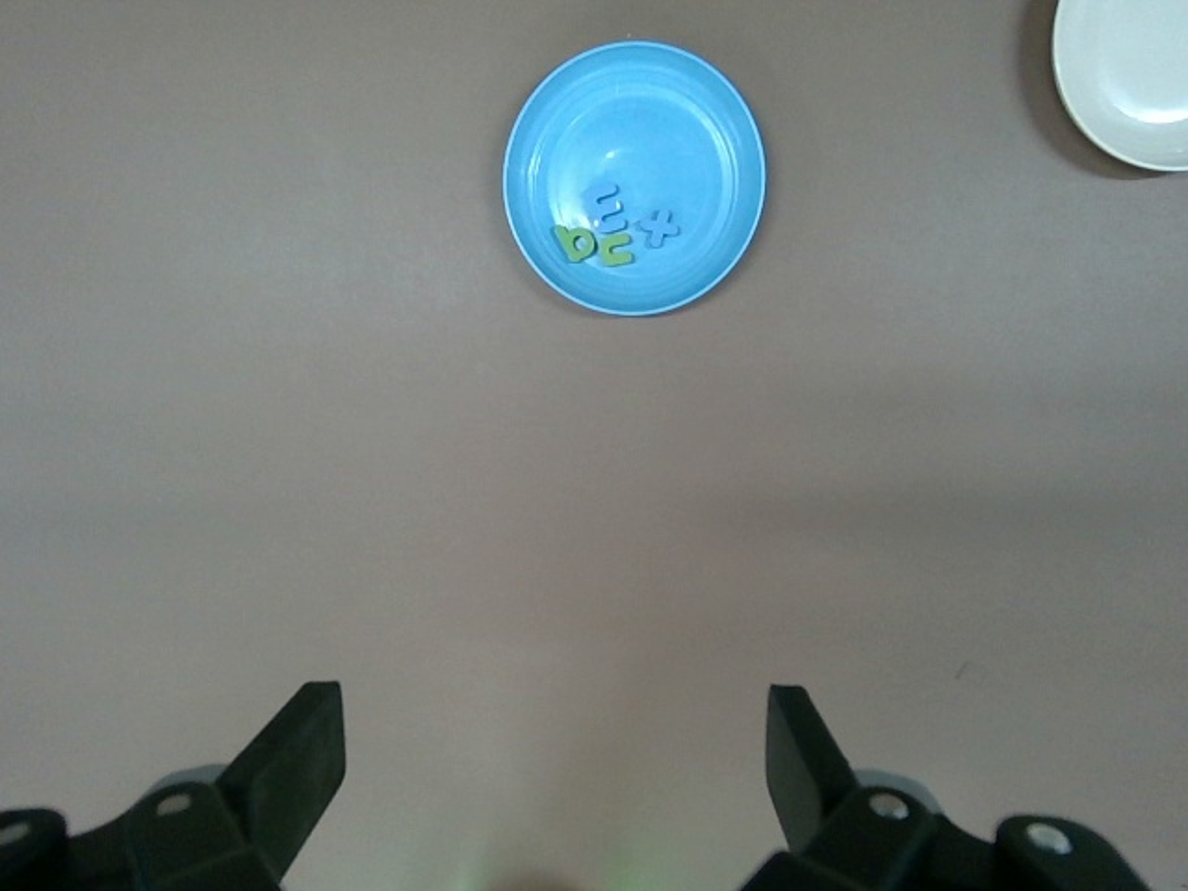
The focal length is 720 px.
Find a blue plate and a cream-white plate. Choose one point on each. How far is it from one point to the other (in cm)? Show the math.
Blue plate: at (633, 166), depth: about 56.2 cm
Cream-white plate: at (1120, 51), depth: about 52.9 cm
Difference in the image plane: about 36.6 cm
Depth difference = 56.2 - 52.9 = 3.3 cm
Total distance = sqrt(difference in the image plane^2 + depth difference^2) = sqrt(36.6^2 + 3.3^2) = 36.7 cm
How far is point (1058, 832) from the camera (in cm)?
9.5
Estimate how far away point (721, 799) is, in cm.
67.1
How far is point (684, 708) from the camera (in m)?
0.655
